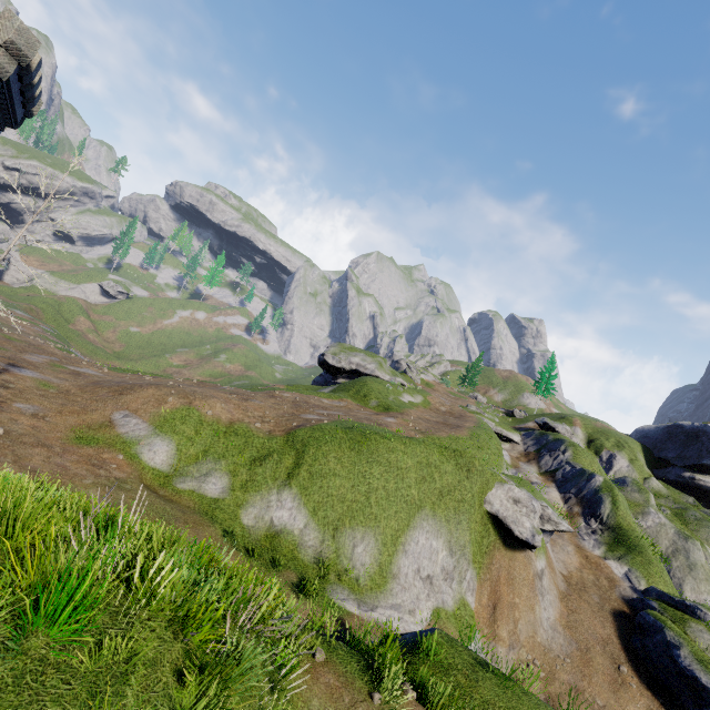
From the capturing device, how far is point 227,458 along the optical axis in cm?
1770

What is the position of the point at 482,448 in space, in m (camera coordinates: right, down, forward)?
(10.20, 7.53, 28.52)

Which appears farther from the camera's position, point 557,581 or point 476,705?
point 557,581

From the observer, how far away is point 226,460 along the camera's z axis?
57.7ft

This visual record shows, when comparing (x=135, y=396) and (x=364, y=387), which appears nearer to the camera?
(x=135, y=396)

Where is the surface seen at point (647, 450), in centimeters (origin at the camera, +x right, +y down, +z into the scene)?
(3937, 1292, 4781)

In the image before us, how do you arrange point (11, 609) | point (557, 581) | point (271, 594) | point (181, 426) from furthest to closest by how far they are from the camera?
1. point (557, 581)
2. point (181, 426)
3. point (271, 594)
4. point (11, 609)

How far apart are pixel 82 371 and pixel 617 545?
124 ft

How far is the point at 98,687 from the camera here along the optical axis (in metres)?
3.99

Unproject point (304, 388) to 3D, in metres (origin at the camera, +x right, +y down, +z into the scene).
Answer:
(-5.89, 3.95, 41.44)

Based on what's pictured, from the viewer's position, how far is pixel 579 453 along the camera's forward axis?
36656 millimetres

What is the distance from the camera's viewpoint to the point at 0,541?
484 centimetres

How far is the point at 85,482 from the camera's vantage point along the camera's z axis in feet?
41.1

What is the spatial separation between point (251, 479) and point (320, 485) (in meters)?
3.32

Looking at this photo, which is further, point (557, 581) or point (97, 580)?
point (557, 581)

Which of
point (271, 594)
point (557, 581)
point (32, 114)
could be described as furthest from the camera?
point (32, 114)

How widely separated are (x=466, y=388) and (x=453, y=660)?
234ft

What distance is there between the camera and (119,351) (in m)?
72.1

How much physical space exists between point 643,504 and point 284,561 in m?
39.8

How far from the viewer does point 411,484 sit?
1866cm

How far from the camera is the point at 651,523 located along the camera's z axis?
34750 millimetres

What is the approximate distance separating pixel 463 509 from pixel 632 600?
38.1ft

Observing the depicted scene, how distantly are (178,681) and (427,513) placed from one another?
15413 mm
